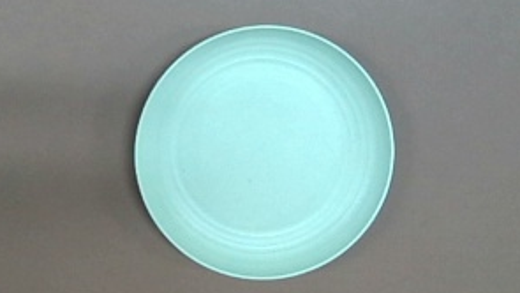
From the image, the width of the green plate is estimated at 0.22 m.
